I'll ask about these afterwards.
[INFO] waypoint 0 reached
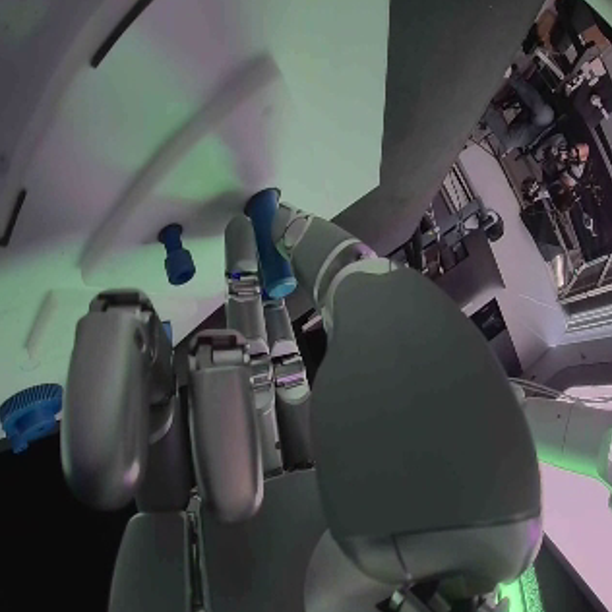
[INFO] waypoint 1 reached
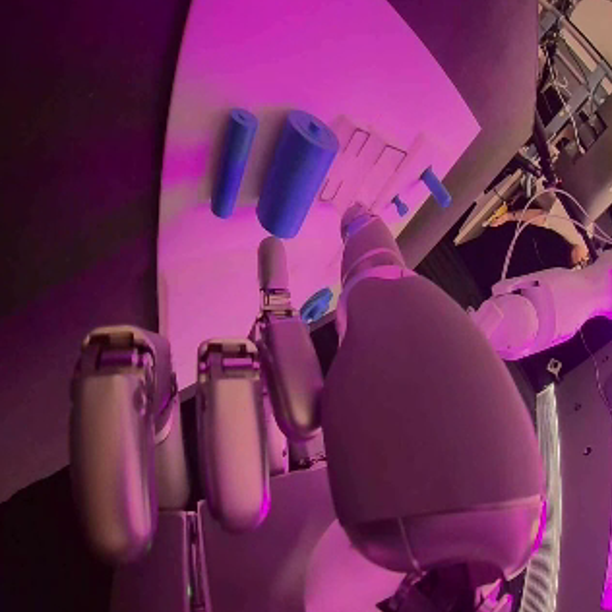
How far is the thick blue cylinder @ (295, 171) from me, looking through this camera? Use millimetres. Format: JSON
{"estimate_mm": 132}
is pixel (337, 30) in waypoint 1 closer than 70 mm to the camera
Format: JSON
{"estimate": false}
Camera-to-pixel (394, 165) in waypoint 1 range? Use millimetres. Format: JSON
{"estimate_mm": 202}
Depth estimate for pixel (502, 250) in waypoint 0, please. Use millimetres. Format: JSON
{"estimate_mm": 2359}
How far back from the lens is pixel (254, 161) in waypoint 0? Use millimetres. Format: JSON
{"estimate_mm": 109}
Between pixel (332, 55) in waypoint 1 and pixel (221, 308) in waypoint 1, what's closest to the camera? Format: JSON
{"estimate": "pixel (332, 55) in waypoint 1"}
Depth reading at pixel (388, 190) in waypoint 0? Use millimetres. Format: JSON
{"estimate_mm": 260}
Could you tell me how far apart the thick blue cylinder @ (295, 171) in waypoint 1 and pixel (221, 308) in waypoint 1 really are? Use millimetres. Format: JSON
{"estimate_mm": 152}
